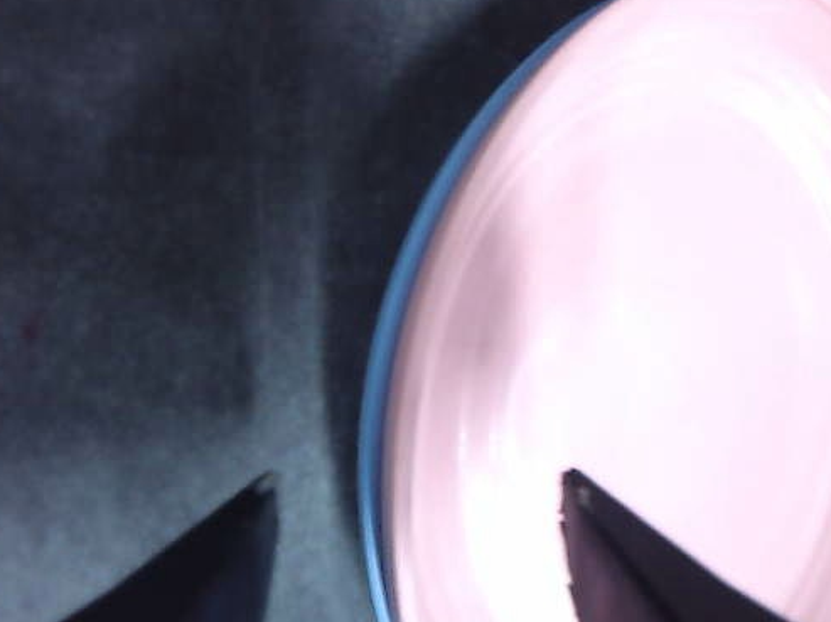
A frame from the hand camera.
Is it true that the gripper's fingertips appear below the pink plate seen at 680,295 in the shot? yes
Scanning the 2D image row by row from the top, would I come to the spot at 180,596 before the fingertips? no
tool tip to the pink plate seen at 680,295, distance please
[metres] 0.100
